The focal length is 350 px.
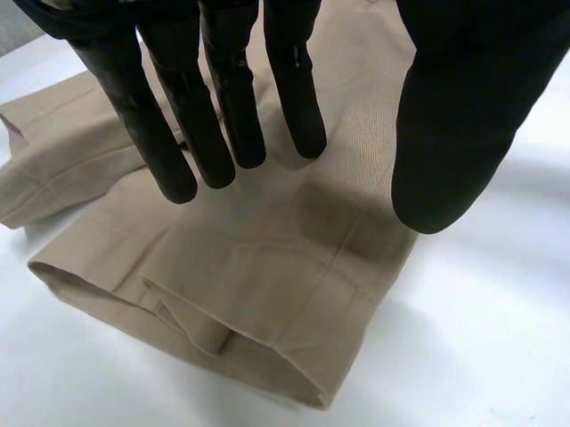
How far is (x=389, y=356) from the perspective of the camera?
0.552ft

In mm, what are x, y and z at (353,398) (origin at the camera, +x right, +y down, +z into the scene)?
(31, 84, 160)

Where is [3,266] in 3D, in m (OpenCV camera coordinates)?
(-0.206, 0.036, 0.252)

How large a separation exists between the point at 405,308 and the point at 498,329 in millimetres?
43

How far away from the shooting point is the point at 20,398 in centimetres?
19.2

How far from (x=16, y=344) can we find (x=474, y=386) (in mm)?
256

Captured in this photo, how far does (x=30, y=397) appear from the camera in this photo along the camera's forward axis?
191mm

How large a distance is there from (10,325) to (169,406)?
0.424 ft

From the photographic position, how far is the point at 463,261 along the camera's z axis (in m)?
0.19

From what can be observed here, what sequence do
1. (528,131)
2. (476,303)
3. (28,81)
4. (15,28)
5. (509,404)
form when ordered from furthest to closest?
(15,28), (28,81), (528,131), (476,303), (509,404)

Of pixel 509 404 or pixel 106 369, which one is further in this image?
pixel 106 369

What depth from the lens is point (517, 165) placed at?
0.706ft

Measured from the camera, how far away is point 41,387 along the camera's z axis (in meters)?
0.19

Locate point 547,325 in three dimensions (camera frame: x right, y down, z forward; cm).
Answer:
(12.3, 5.1, 16.3)

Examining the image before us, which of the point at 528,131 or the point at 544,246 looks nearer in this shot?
the point at 544,246

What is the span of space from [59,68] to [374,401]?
57.2 cm

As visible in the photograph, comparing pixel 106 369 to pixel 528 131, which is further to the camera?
pixel 528 131

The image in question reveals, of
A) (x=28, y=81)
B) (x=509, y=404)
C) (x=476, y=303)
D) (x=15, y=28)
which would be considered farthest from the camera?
(x=15, y=28)

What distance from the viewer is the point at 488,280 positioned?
0.18 m

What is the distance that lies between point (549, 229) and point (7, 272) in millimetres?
350

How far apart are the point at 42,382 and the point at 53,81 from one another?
0.41 m

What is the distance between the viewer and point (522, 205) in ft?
0.66

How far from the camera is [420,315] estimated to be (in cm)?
17.7
